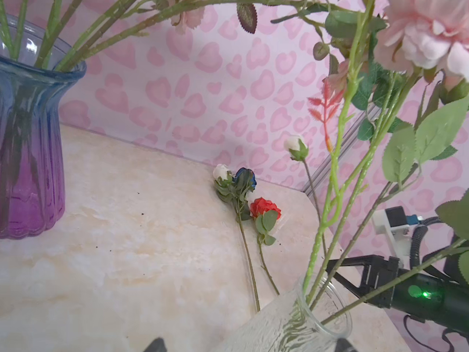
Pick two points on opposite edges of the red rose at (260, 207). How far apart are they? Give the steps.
Physical size ~ 7.6 cm
Opposite edges: (250, 207), (279, 208)
Size in the image = sqrt((279 - 250)**2 + (208 - 207)**2) = 29 px
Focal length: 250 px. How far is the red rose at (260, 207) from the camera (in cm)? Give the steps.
Distance from the camera = focal length * physical size / size in the image = 250 * 7.6 / 29 = 65.5 cm
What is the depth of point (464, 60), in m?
0.134
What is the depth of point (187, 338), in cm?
35.3
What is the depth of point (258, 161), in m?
0.824
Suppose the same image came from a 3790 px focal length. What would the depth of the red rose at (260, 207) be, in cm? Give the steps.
Distance from the camera = focal length * physical size / size in the image = 3790 * 7.6 / 29 = 993.2 cm
